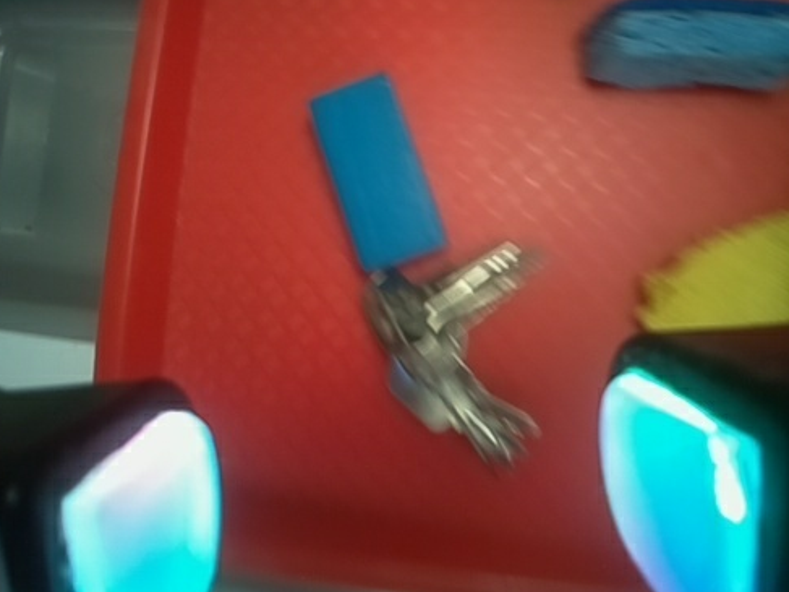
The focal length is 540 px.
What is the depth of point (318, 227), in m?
0.19
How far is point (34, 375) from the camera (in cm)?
19.7
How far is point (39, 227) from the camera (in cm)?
20.1
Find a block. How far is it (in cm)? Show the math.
Pixel: (394, 219)
Edge pixels: (348, 86), (406, 260)
Apparent size = √((406 - 348)² + (260 - 86)²) = 183 px
True size ≈ 6.2 cm
Depth = focal length × true size / apparent size = 540 × 6.2 / 183 = 18.3 cm
